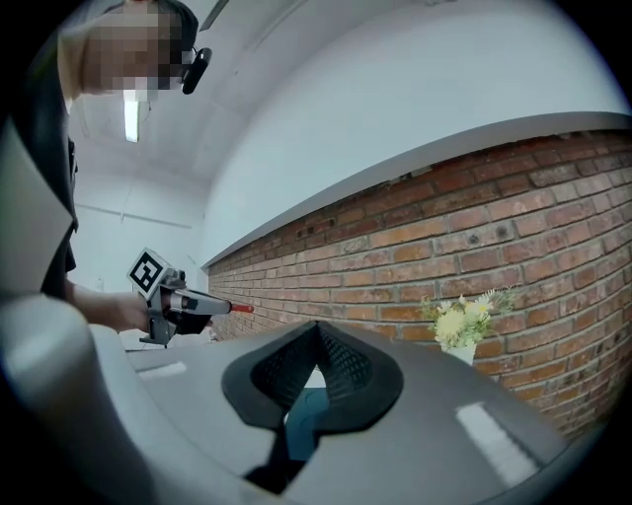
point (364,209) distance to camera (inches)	20
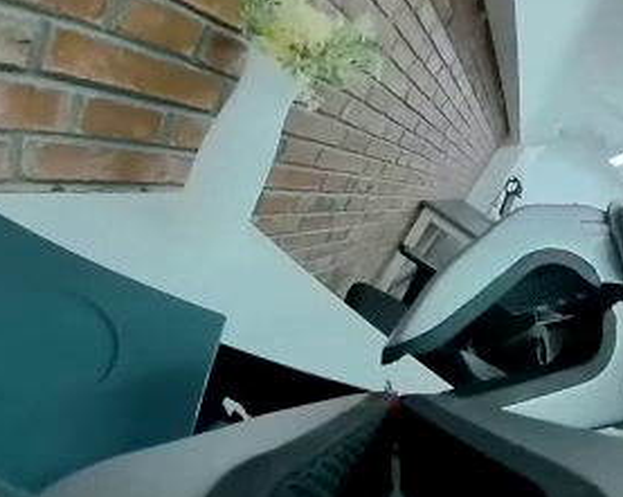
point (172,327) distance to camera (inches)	8
